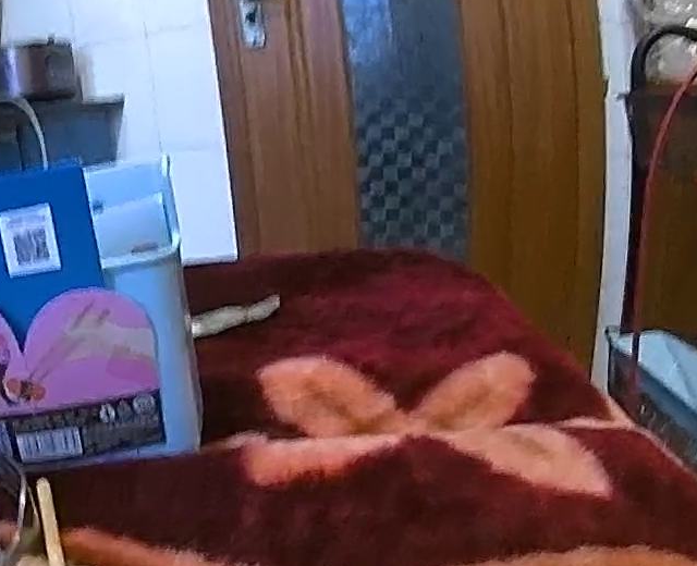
Which one is more in the foreground, point (509, 20) or point (670, 78)? point (670, 78)
How much further from the camera does point (168, 32) appear to be than point (667, 71), in meters? 0.42 metres
Depth estimate for point (476, 255), please. Give it in meters. 1.53 metres
How far is point (81, 209) from me, looking through this camera, in meters? 0.23 metres
From where this photo was taken, how far away is point (214, 132), in meters? 1.56 metres
